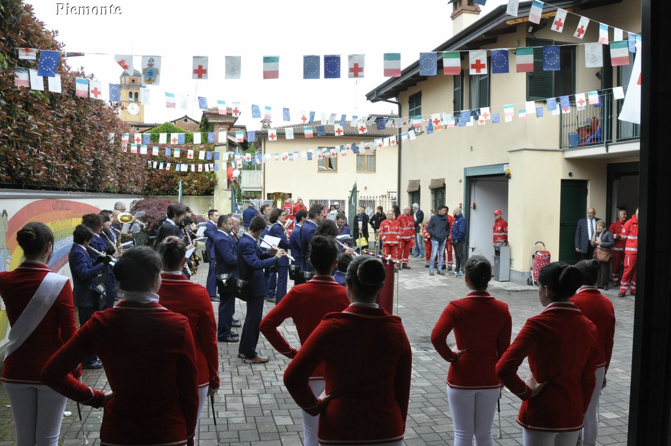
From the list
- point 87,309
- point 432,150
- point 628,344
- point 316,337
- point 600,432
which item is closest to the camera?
point 316,337

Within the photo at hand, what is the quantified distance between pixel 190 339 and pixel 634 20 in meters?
13.1

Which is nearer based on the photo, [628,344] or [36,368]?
[36,368]

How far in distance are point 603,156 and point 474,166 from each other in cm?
421

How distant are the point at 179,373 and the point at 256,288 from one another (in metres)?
4.44

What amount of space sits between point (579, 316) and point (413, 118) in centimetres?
1282

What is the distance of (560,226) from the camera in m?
14.2

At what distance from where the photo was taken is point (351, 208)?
2048cm

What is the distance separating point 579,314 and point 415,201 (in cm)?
1886

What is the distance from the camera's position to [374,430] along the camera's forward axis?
2517mm

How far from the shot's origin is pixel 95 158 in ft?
45.1

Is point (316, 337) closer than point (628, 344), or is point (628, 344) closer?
point (316, 337)

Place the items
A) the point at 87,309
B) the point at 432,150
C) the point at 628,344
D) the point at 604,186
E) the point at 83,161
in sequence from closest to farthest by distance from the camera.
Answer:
the point at 87,309 → the point at 628,344 → the point at 83,161 → the point at 604,186 → the point at 432,150

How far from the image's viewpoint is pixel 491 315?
3.55 m

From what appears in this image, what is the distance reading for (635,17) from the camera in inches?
478

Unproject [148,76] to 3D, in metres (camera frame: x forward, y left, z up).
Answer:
(8.33, 2.81, 2.20)

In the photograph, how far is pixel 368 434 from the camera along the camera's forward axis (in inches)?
98.9

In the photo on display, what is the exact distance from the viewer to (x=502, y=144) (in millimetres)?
14988

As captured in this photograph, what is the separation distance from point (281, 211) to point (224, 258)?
2.73 metres

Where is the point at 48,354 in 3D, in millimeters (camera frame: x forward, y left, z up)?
(3465, 1795, -822)

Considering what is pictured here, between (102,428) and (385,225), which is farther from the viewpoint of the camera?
(385,225)

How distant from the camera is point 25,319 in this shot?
3412mm

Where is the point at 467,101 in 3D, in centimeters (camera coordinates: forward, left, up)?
(1692, -407, 375)
